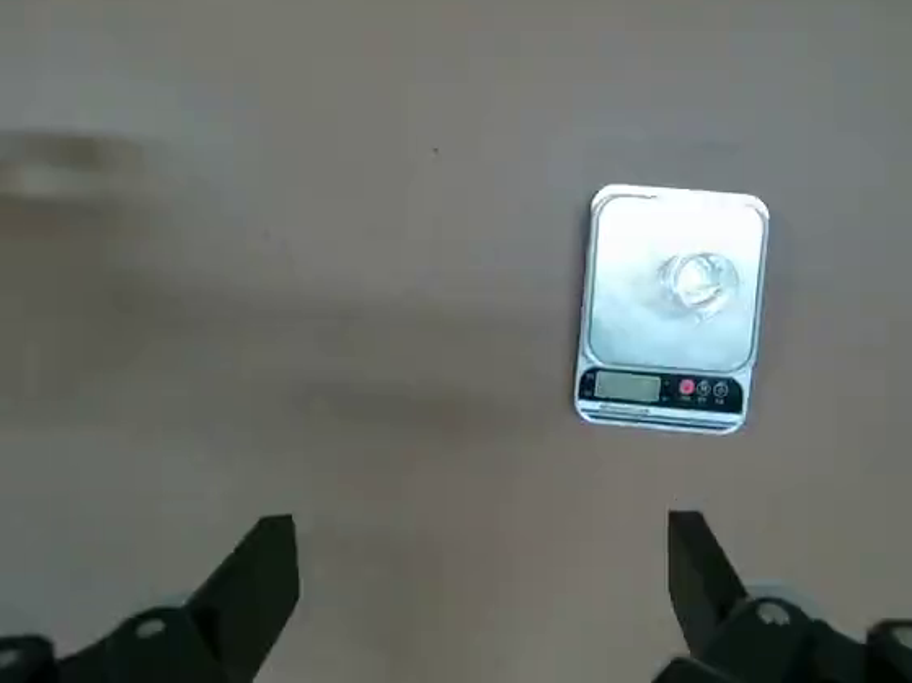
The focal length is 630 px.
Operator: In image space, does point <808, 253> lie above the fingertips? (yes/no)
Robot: yes
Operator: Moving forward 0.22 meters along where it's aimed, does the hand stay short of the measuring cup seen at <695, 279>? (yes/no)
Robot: yes
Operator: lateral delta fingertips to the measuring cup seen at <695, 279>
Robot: right: 149 millimeters
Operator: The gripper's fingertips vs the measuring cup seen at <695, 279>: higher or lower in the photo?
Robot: lower
